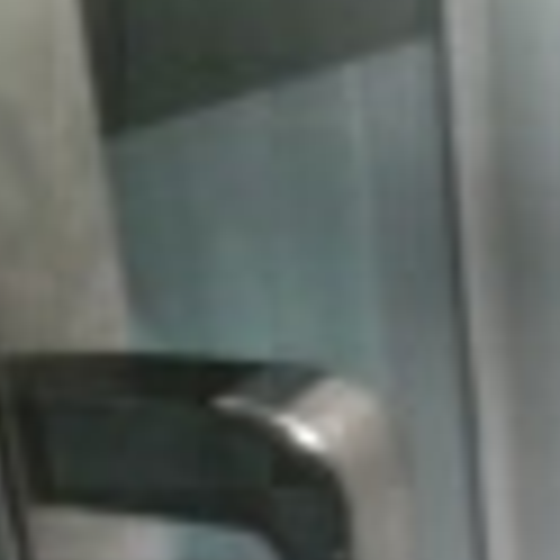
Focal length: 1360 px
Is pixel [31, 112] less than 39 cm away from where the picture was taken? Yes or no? yes
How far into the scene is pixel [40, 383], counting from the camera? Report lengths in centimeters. about 18.7 cm
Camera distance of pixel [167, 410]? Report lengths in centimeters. about 17.7 cm
